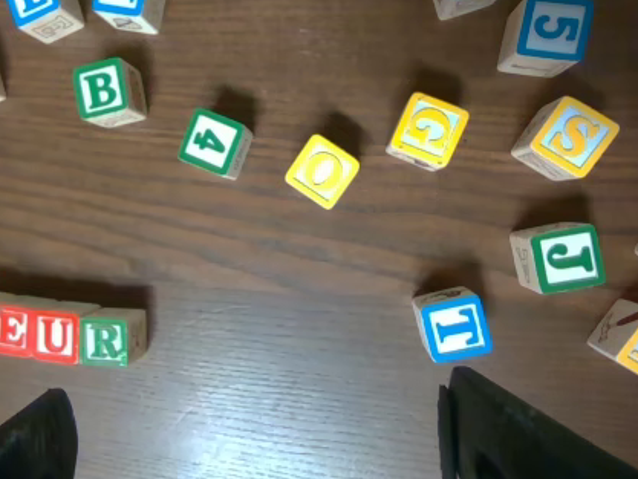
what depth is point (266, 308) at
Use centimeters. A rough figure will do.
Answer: ~30 cm
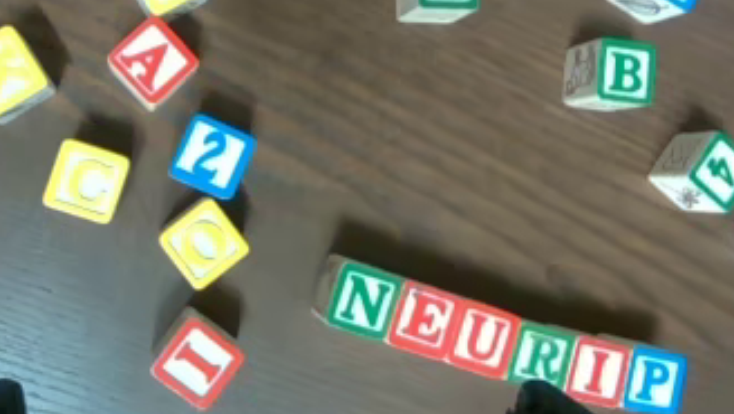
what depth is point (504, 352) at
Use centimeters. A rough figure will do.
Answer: ~35 cm
